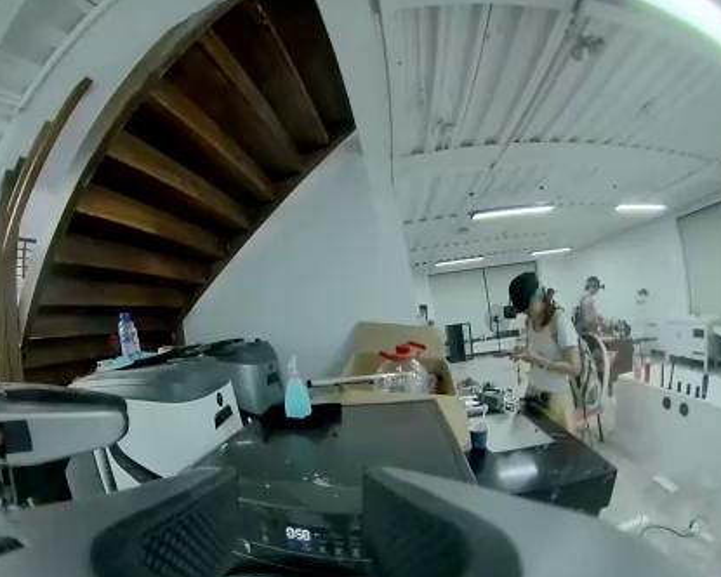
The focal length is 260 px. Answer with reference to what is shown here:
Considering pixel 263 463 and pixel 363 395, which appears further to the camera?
pixel 363 395

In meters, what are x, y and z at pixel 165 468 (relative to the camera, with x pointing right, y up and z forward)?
(-0.539, -0.505, 0.503)

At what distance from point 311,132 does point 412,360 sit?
1538 mm

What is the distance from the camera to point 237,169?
1.36 metres

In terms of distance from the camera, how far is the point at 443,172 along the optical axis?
2586mm

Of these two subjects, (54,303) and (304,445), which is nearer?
(304,445)

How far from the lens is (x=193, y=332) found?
6.015ft

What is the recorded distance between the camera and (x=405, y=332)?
5.717 feet

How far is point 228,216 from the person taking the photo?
1.55 metres

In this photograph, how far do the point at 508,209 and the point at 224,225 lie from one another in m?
3.38

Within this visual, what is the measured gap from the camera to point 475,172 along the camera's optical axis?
9.799ft

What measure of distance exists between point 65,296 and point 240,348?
1.04m

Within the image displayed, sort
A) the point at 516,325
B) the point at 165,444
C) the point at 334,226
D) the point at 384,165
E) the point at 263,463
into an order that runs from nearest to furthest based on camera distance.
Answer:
the point at 263,463 < the point at 165,444 < the point at 334,226 < the point at 384,165 < the point at 516,325

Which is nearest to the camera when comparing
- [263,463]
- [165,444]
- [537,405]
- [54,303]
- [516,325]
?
[263,463]

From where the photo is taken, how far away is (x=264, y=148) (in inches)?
58.33

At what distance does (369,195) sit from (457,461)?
1.77 metres

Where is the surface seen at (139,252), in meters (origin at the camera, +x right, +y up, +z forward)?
(-1.262, 0.267, 1.221)

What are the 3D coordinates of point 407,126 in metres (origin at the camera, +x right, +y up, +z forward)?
(0.418, 1.319, 2.090)

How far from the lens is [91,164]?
639 mm

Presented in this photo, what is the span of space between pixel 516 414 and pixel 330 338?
1228mm

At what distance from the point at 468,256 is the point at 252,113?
5.37 meters

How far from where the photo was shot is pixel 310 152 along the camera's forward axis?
184.7 centimetres
